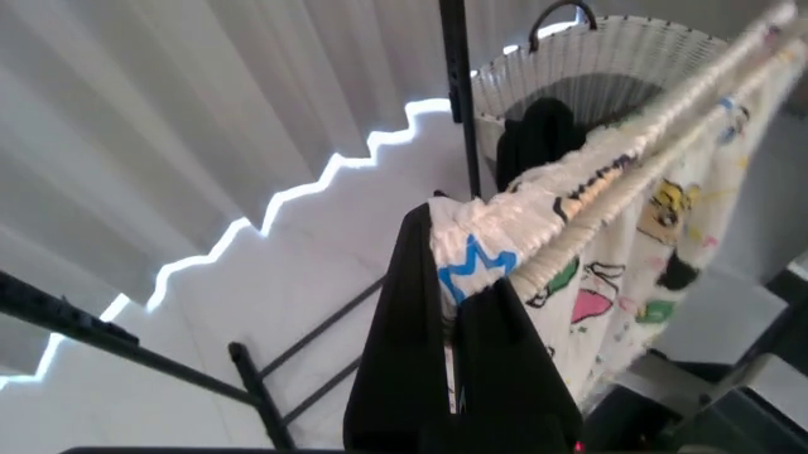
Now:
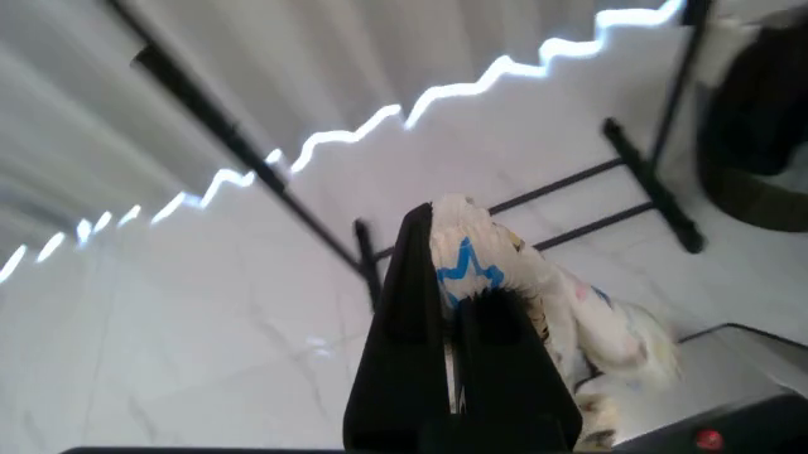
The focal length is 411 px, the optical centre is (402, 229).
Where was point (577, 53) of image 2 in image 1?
[396, 141]
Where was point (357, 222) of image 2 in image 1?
[233, 345]
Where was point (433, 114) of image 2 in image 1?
[285, 217]
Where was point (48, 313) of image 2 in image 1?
out of view
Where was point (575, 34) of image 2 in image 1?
[390, 126]
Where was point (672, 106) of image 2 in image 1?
[474, 178]
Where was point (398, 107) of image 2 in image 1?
[247, 221]
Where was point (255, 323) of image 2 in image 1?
out of view
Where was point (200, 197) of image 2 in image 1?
[31, 374]
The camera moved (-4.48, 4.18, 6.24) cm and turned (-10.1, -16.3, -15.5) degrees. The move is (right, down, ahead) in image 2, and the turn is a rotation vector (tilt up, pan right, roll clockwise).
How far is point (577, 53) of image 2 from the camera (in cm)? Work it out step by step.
Match in image 1: (396, 141)
Lens distortion: small
With the camera's turn undone = (396, 141) rotated by (10.1, 16.3, 15.5) degrees = (555, 74)
Parallax in x = 555 − 577 = -22 px
Pixels from centre = 555 − 402 = 153 px
Depth = (focal length × move right − pixels from centre × move ahead) / parallax = (411 × (-4.48) − 153 × 6.24) / (-22) = (-1841.28 − 954.72) / (-22) = -2796 / (-22) = 127.1 cm
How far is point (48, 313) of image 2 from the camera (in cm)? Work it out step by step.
Match in image 1: out of view, so can't triangulate
Depth by eye ≈ 138.2 cm
